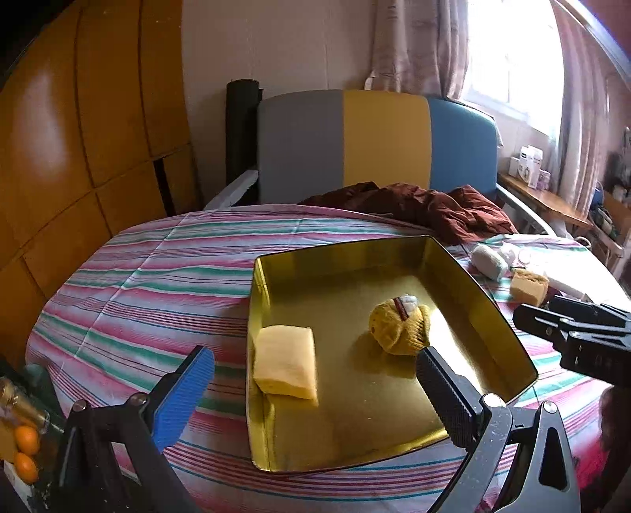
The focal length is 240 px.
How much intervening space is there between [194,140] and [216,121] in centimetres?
18.8

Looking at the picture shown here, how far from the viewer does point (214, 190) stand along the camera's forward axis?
135.6cm

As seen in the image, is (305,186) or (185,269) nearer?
(185,269)

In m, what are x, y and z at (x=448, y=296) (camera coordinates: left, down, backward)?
(-0.197, 0.030, -0.317)

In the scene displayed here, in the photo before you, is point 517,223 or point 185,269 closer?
point 185,269

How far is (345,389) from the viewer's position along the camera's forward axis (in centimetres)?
22.8

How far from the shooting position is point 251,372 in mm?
199

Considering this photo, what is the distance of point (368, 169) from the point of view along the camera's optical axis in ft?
3.026

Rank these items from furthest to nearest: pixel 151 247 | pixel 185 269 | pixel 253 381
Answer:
pixel 151 247
pixel 185 269
pixel 253 381

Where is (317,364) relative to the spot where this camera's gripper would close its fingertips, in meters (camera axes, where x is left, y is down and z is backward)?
(-0.004, 0.062, -0.123)

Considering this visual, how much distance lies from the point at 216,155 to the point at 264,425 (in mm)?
1442

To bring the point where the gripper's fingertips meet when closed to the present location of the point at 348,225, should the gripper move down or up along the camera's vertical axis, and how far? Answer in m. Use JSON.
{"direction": "up", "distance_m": 0.142}

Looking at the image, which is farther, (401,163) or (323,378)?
(401,163)

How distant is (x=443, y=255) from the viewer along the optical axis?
12.75 inches

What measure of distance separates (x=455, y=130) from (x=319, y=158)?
0.637 meters

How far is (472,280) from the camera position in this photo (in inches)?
10.49

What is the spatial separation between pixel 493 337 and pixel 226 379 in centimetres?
31.9

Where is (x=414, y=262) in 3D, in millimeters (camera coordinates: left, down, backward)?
(-166, -23, -378)

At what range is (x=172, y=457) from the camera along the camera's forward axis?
0.530 feet

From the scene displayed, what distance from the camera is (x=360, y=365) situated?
0.817ft

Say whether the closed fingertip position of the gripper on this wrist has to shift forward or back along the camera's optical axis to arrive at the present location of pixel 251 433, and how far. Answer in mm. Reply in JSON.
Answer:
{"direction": "forward", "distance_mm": 19}

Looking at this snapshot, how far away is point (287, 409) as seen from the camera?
214mm

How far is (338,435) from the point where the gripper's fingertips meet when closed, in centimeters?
13.0

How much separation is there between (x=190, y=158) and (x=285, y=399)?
142.7 centimetres

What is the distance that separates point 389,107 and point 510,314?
92.8 centimetres

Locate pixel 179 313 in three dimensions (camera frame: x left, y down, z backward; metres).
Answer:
(0.204, 0.057, -0.323)

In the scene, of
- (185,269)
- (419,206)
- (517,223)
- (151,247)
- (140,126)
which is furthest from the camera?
(517,223)
